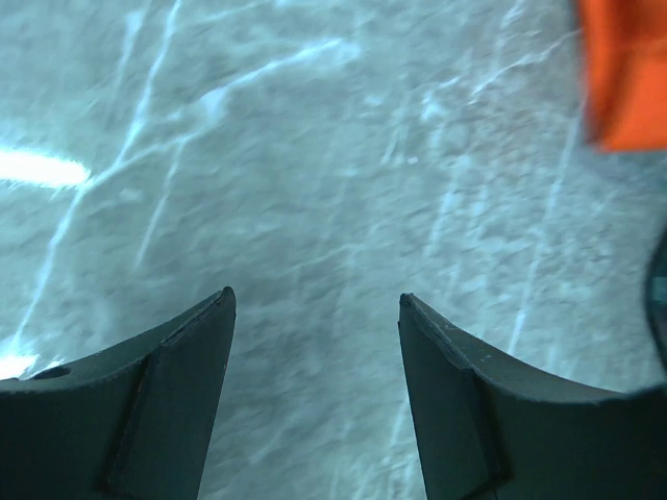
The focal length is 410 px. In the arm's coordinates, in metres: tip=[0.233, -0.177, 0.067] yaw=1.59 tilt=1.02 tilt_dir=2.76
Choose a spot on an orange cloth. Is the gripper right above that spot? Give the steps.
Orange cloth: pixel (623, 30)
Going straight down, the gripper lands at: (256, 290)
Error right in the image ≈ 0.279 m
Error up in the image ≈ 0.196 m
Image right, in the arm's axes = (cos(yaw), sin(yaw)) = (cos(1.59), sin(1.59)) = (-0.019, 1.000)
Image up, in the arm's axes = (-sin(yaw), cos(yaw)) = (-1.000, -0.019)
Move = error right × image right + error up × image up = 0.279 × (-0.019, 1.000) + 0.196 × (-1.000, -0.019) = (-0.201, 0.275) m
Target = tip + move = (0.233, -0.177) + (-0.201, 0.275) = (0.032, 0.098) m
Length of the move = √((-0.201)² + 0.275²) = 0.341 m
Lined up (within 0.02 m)? 0.341 ≥ 0.02, so no
